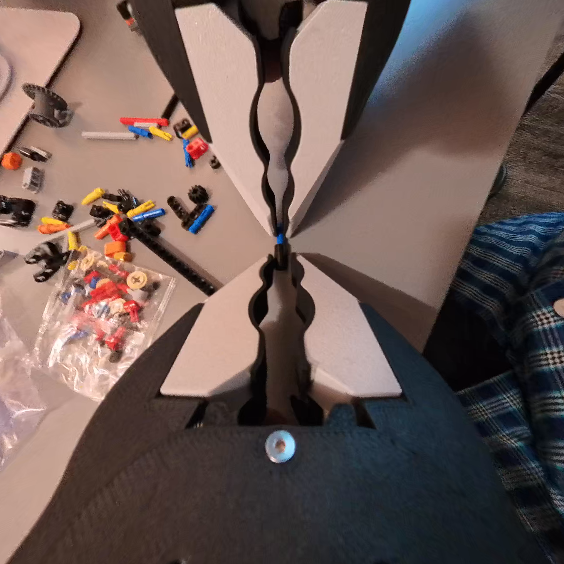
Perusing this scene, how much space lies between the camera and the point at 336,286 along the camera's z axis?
0.104 metres

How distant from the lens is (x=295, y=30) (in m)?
0.082

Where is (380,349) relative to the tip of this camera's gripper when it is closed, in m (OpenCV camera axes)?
(0.031, 0.037, -0.077)

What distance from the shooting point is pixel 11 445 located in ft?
0.518

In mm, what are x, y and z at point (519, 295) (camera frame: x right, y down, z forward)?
(194, 11, 193)

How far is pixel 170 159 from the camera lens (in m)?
0.191

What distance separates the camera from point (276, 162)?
17.2 centimetres

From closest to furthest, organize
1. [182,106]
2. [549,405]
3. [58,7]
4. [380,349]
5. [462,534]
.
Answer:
[462,534], [380,349], [549,405], [182,106], [58,7]

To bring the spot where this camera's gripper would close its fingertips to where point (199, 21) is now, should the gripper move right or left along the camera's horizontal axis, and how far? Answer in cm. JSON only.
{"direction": "left", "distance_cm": 2.8}

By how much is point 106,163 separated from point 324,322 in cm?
23.4

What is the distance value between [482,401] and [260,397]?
0.174 m

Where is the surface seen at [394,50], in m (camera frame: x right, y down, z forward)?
(0.082, -0.170, 0.174)

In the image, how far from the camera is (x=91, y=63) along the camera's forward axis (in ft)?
0.775

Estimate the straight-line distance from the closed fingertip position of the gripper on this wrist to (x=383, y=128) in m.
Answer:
0.114

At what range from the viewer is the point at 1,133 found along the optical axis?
0.761 feet

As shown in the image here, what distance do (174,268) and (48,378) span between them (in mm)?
117

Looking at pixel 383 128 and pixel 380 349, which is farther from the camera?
pixel 383 128

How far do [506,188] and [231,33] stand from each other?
3.845 ft

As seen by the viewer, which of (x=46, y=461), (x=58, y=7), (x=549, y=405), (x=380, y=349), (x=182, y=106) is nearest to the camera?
(x=380, y=349)

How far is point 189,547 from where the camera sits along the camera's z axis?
0.037 m

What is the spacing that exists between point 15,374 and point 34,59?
31.9 cm

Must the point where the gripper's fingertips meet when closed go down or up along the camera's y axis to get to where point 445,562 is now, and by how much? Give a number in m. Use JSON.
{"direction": "down", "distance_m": 0.058}

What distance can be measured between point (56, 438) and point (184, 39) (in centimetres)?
23.2

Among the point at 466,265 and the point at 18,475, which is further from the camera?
the point at 466,265

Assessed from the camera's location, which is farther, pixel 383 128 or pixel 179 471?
pixel 383 128

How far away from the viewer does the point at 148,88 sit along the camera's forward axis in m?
0.213

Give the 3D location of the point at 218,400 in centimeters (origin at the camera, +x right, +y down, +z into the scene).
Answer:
(-1.7, 3.2, 6.4)
